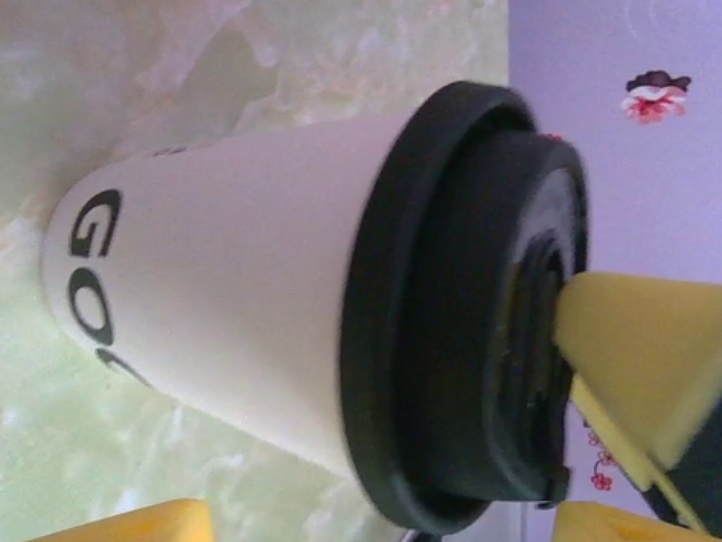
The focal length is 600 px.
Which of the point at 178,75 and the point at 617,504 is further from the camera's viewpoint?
the point at 617,504

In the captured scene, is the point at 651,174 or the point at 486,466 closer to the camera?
the point at 486,466

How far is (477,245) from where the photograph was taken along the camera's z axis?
0.09 meters

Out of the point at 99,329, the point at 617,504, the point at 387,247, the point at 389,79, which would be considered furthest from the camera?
the point at 617,504

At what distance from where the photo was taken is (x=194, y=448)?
20.9 cm

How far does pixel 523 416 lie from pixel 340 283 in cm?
4.1

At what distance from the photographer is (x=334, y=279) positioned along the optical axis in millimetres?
93

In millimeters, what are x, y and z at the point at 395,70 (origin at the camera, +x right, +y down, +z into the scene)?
(17, -98, 300)

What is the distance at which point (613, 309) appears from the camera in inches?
4.49

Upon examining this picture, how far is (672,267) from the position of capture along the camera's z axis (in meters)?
0.47

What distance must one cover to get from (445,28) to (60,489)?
29.7 centimetres

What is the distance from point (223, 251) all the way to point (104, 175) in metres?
0.07

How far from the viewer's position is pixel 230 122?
0.21 m

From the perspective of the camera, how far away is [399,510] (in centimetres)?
10.0

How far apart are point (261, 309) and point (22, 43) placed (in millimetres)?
100

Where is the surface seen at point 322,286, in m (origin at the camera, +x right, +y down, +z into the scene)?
(-0.006, 0.003, 0.095)

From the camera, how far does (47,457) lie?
0.534ft

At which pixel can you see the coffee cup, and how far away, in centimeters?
(224, 323), 11.0 centimeters
